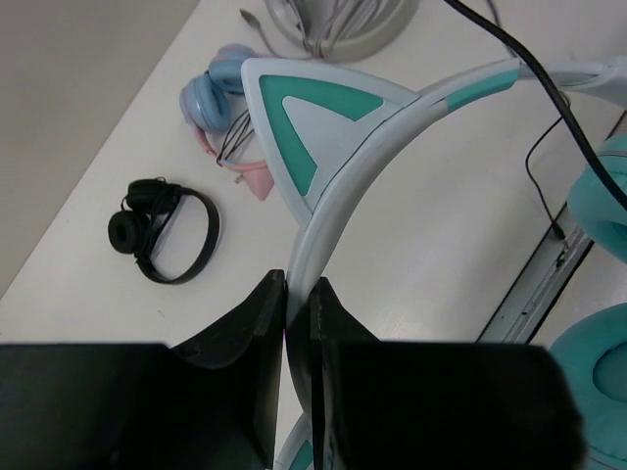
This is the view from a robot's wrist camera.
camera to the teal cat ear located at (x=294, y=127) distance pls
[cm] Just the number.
11.3
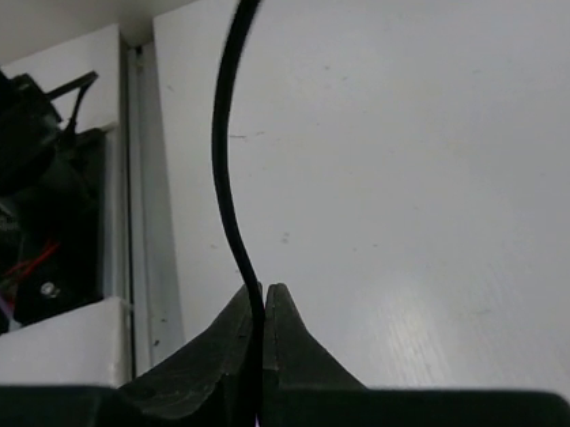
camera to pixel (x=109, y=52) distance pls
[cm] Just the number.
60.3
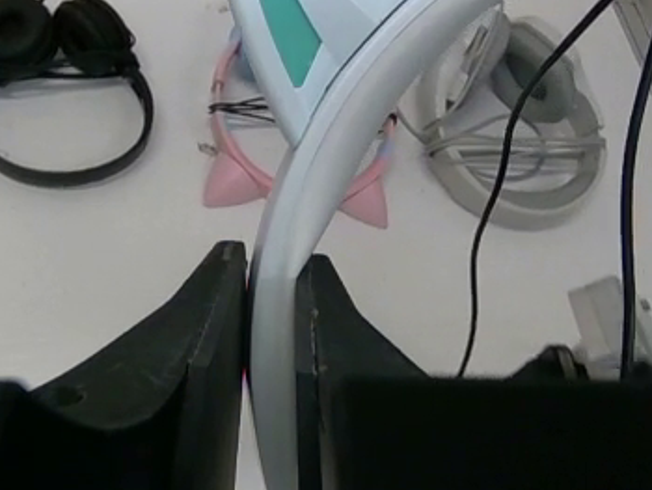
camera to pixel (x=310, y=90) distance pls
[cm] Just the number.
12.6
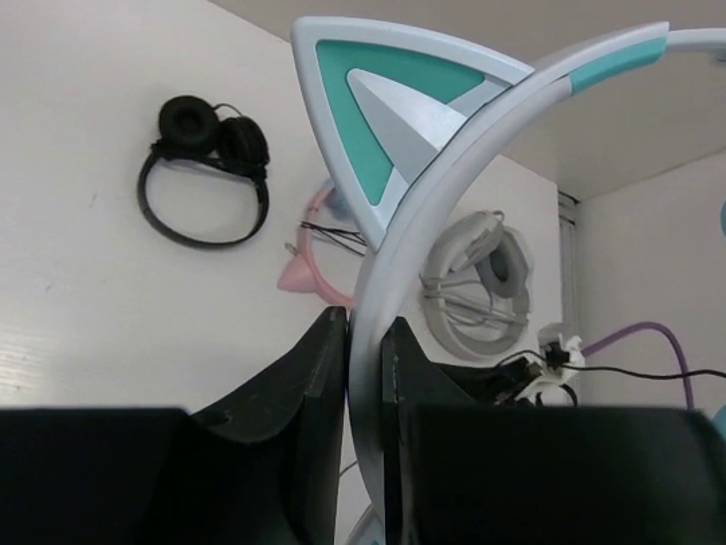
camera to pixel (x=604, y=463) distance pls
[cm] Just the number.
3.1
